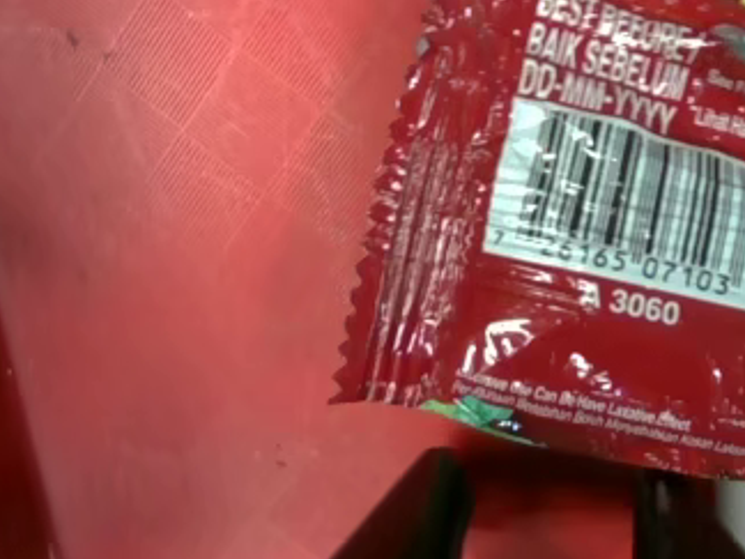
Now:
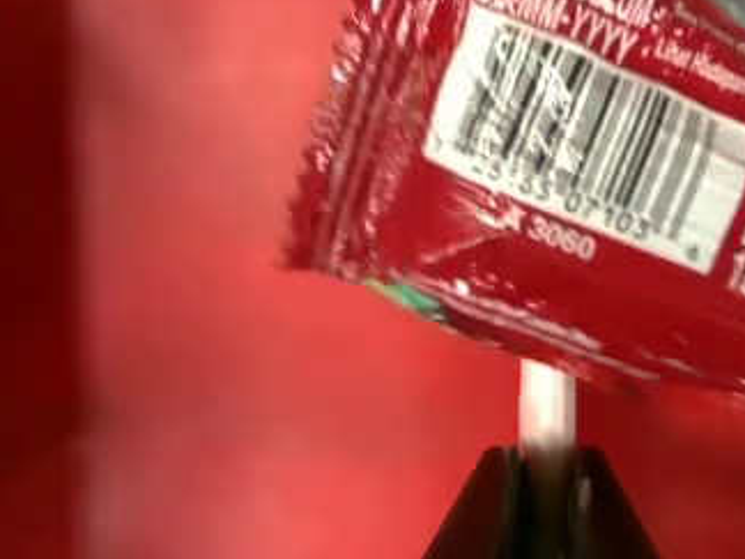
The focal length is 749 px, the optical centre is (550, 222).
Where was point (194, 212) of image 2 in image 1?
[154, 369]
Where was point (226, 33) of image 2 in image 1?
[152, 162]
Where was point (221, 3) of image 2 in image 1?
[140, 128]
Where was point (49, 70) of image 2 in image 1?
out of view
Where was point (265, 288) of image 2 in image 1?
[253, 439]
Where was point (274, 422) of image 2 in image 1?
out of view
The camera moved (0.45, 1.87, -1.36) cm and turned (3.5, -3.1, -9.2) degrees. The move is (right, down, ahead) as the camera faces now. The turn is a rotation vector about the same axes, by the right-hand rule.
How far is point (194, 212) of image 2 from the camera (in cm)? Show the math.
Match in image 1: (154, 369)
Lens distortion: small
Without the rotation = (154, 369) rotated by (-3.5, 3.1, 9.2) degrees = (179, 351)
Parallax in y = 351 - 212 = 139 px
Pixels from centre = 351 - 222 = 129 px
Depth = (focal length · move down - pixels from centre · move ahead) / parallax = (749 · 1.87 - 129 · (-1.36)) / 139 = (1400.63 - (-175.44)) / 139 = 1576.07 / 139 = 11.3 cm
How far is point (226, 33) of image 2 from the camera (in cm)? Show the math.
Match in image 1: (152, 162)
Lens distortion: small
Without the rotation = (152, 162) rotated by (-3.5, 3.1, 9.2) degrees = (215, 151)
Parallax in y = 151 - 33 = 118 px
Pixels from centre = 151 - 222 = -71 px
Depth = (focal length · move down - pixels from centre · move ahead) / parallax = (749 · 1.87 - (-71) · (-1.36)) / 118 = (1400.63 - 96.56) / 118 = 1304.07 / 118 = 11.1 cm
